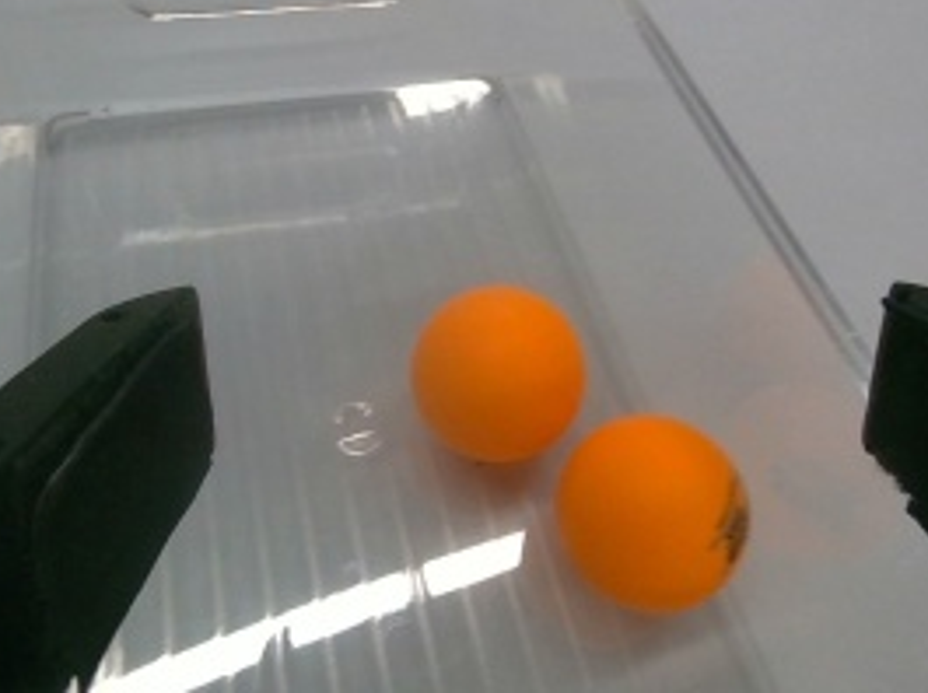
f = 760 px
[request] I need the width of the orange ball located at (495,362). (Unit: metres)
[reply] 0.039 m.
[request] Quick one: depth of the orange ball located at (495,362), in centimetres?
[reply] 16.5 cm.
